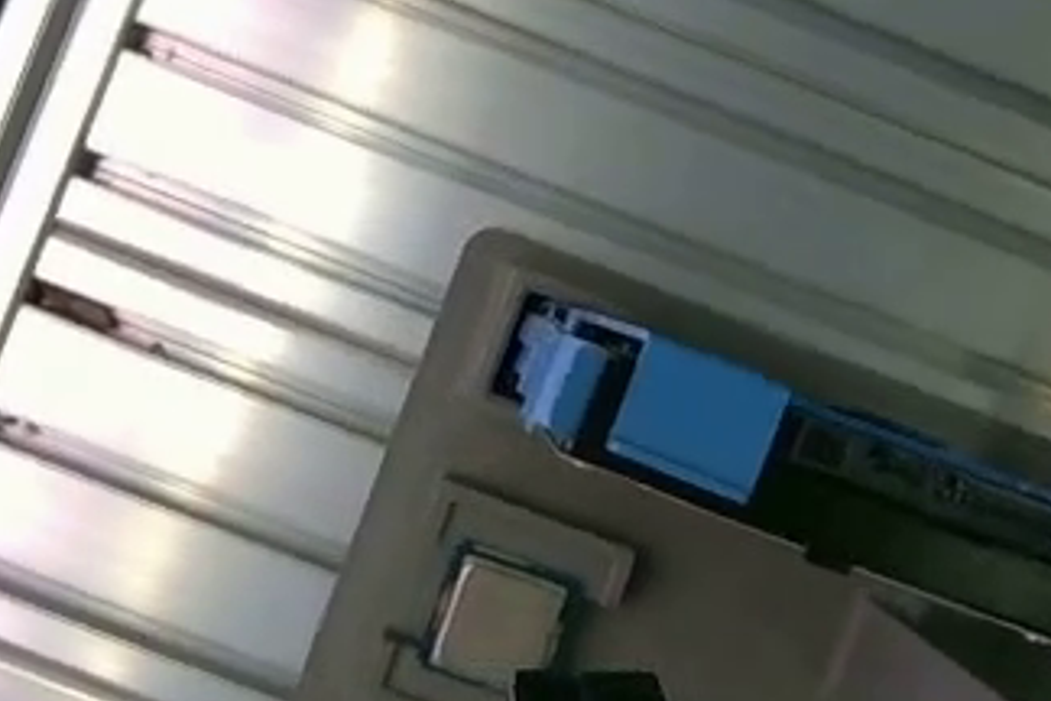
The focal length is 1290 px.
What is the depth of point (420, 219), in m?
0.376
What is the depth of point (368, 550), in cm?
36.5
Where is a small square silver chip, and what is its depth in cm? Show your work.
Location: (501, 621)
Edges: (443, 606), (559, 635)
Apparent size = √((559 - 443)² + (635 - 606)²) = 120 px
Physical size ≈ 3.3 cm
Depth = focal length · physical size / apparent size = 1290 · 3.3 / 120 = 35.5 cm
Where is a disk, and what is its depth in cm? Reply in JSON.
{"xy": [699, 410], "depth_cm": 21.7}
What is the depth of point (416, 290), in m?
0.375
